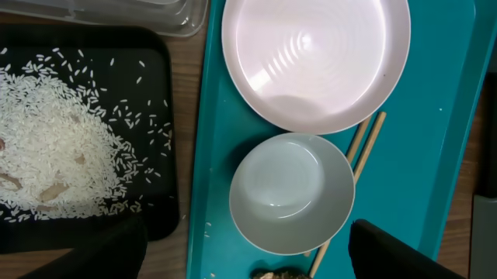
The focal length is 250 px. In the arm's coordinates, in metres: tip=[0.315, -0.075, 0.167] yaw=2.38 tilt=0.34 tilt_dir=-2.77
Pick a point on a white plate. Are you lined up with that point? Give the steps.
White plate: at (315, 57)
Spot straight below the gripper: (224, 147)
Gap right in the picture ≈ 0.093 m
Gap up in the picture ≈ 0.093 m
Picture right, in the arm's axes = (cos(yaw), sin(yaw)) = (cos(2.38), sin(2.38)) = (-0.724, 0.690)
Picture up, in the arm's axes = (-sin(yaw), cos(yaw)) = (-0.690, -0.724)
Move = gap right × picture right + gap up × picture up = 0.093 × (-0.724, 0.690) + 0.093 × (-0.690, -0.724) = (-0.132, -0.003) m
Goal = tip + move = (0.315, -0.075) + (-0.132, -0.003) = (0.183, -0.078) m
Length of the move = √((-0.132)² + (-0.003)²) = 0.132 m
Lined up (within 0.02 m)? 0.132 ≥ 0.02, so no
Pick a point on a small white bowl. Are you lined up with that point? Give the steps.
Small white bowl: at (291, 193)
Spot straight below the gripper: (224, 147)
Gap right in the picture ≈ 0.073 m
Gap up in the picture ≈ -0.052 m
Picture right, in the arm's axes = (cos(yaw), sin(yaw)) = (cos(2.38), sin(2.38)) = (-0.724, 0.690)
Picture up, in the arm's axes = (-sin(yaw), cos(yaw)) = (-0.690, -0.724)
Move = gap right × picture right + gap up × picture up = 0.073 × (-0.724, 0.690) + (-0.052) × (-0.690, -0.724) = (-0.017, 0.088) m
Goal = tip + move = (0.315, -0.075) + (-0.017, 0.088) = (0.298, 0.013) m
Length of the move = √((-0.017)² + 0.088²) = 0.090 m
Lined up (within 0.02 m)? 0.090 ≥ 0.02, so no
